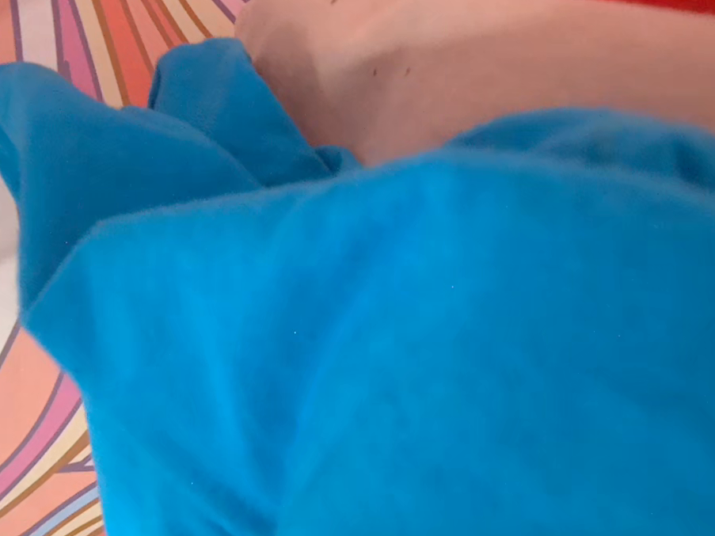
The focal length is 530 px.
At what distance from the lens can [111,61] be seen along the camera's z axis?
12.37 inches

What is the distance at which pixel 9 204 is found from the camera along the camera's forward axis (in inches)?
12.11

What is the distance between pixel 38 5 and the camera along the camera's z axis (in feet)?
0.972

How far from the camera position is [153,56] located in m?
0.321

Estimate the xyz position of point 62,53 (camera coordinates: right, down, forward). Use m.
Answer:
(-0.171, -0.116, 0.305)

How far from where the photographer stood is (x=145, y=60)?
0.320 m

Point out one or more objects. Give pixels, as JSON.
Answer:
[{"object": "pink t-shirt", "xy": [514, 66]}, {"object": "blue t-shirt", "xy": [595, 426]}]

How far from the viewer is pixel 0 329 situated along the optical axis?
0.318 m

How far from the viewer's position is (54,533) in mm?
351

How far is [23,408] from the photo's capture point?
33.1 centimetres

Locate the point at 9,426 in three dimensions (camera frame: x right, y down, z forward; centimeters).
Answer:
(-22.2, 9.5, 32.9)
